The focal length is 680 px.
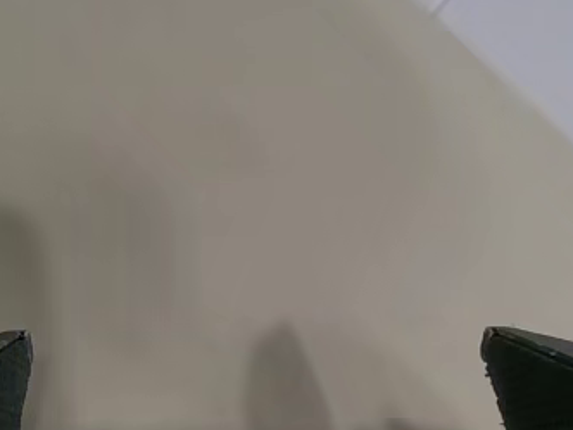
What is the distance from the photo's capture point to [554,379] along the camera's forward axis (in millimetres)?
87

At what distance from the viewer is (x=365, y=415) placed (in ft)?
0.503

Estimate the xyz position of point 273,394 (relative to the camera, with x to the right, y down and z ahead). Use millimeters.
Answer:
(-3, 38, 141)

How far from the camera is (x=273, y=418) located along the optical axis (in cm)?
13.7

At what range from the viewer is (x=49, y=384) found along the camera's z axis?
0.107 m

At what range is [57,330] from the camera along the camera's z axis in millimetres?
115

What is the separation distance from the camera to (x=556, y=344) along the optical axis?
0.094 metres

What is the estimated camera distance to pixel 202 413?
12.7 centimetres

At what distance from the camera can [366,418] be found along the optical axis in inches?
6.02

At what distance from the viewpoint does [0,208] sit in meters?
0.122
